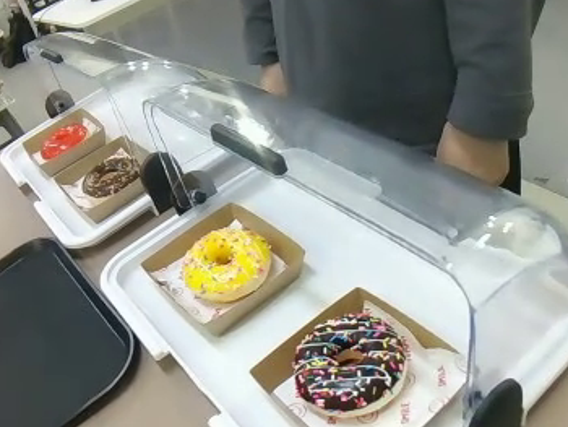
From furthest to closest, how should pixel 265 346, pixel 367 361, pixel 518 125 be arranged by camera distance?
pixel 518 125 > pixel 265 346 > pixel 367 361

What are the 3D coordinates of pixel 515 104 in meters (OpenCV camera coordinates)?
(0.241, -0.117, 0.575)

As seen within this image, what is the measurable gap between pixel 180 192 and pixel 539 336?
426mm

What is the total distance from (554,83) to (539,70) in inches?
5.40

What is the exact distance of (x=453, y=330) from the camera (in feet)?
1.598

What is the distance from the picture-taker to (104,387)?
545 millimetres

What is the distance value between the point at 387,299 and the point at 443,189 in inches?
7.85

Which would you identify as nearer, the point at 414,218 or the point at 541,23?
the point at 414,218

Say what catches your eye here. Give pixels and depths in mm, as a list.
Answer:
- chocolate donut (349, 361): 448 mm

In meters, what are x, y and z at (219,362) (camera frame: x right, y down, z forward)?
(-0.059, 0.136, 0.523)

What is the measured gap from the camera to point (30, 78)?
4013 mm

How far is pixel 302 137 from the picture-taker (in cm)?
42.7

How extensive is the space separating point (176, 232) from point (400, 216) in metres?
0.387

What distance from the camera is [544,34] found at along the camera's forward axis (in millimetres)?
2616

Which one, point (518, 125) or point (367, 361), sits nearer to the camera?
point (367, 361)

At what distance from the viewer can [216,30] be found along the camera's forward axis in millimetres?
3420

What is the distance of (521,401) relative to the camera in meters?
0.378

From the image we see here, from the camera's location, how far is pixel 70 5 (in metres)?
1.880
